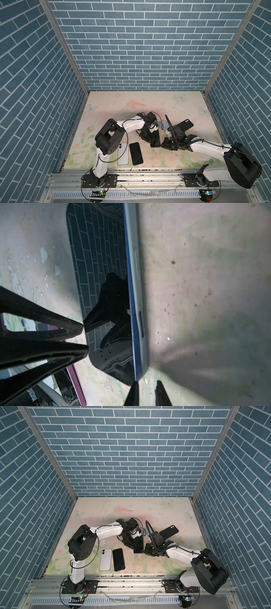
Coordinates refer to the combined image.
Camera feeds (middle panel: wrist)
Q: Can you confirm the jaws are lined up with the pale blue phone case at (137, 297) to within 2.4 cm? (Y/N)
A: N.
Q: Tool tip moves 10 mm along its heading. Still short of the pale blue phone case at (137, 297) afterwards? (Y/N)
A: Y.
